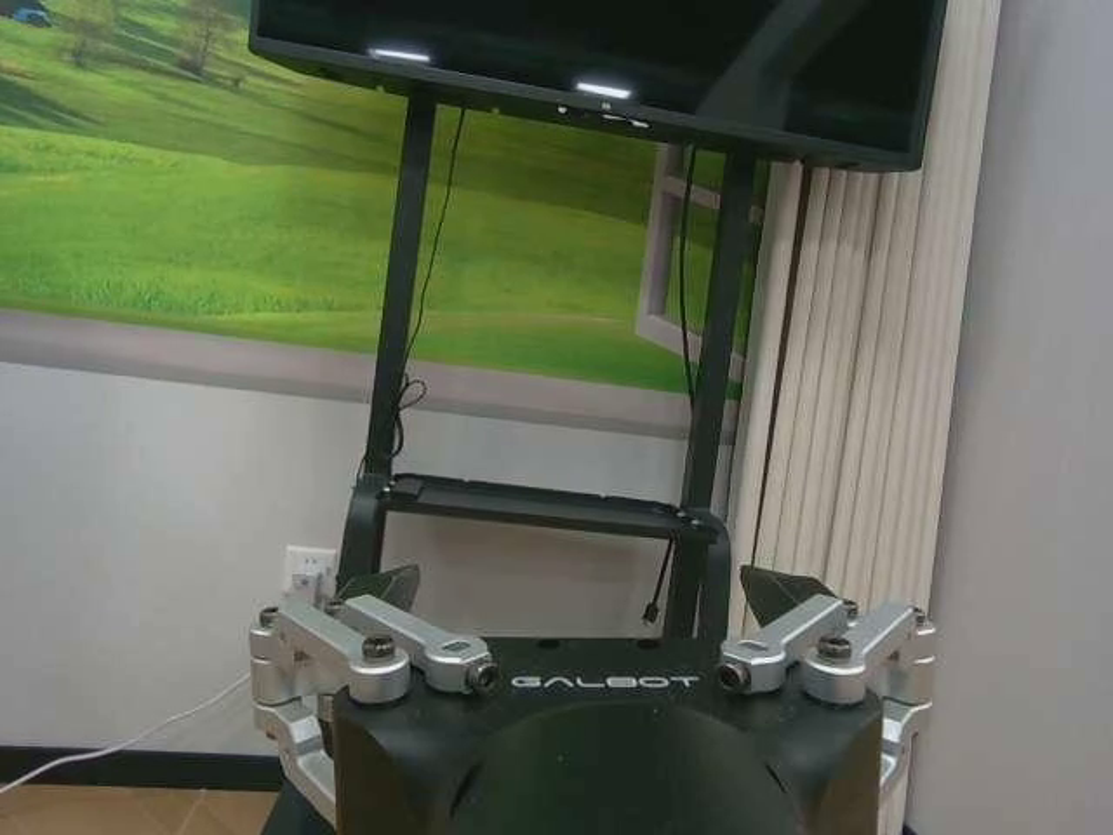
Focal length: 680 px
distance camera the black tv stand 99.8 cm
